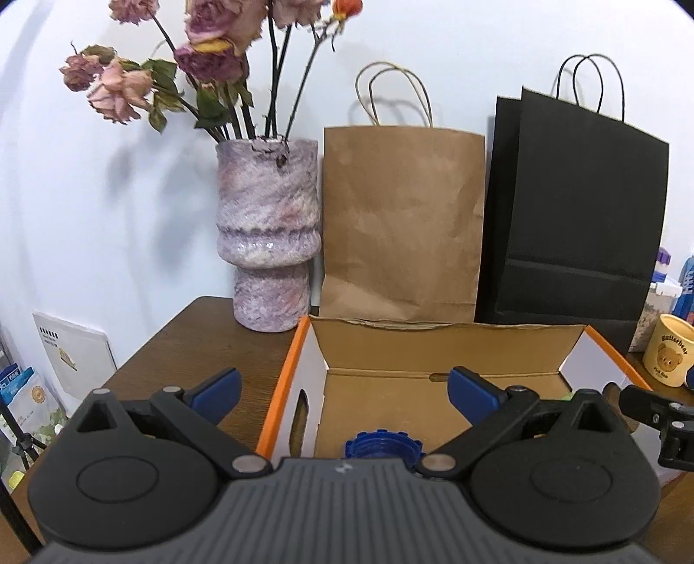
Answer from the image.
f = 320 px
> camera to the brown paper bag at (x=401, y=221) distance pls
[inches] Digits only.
15.1
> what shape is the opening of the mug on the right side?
It's round.
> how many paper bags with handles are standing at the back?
There are two.
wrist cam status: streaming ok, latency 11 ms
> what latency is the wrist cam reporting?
11 ms
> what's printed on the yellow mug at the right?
a bear face with text
